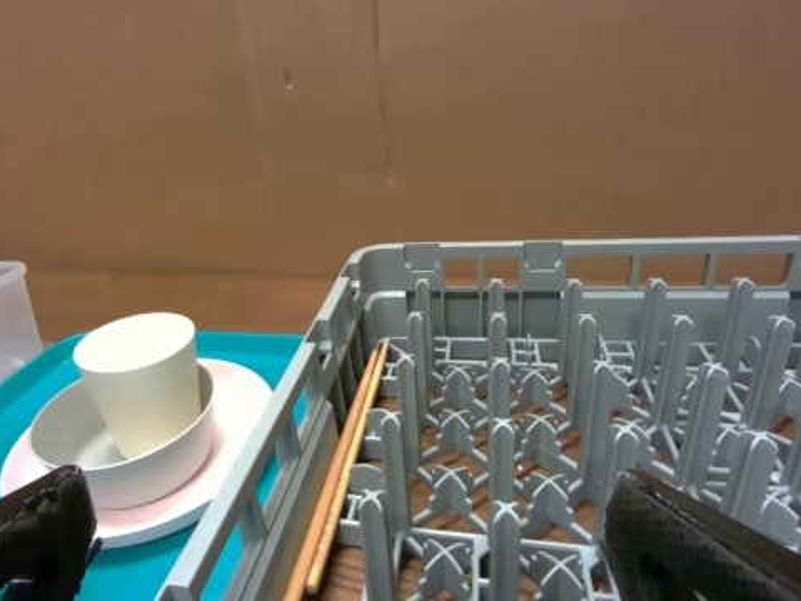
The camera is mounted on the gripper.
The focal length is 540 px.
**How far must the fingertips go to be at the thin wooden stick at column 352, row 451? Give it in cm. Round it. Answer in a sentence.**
The gap is 26 centimetres.

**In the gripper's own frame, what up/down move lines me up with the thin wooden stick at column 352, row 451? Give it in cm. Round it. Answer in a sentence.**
It's 16 centimetres down in the gripper's frame.

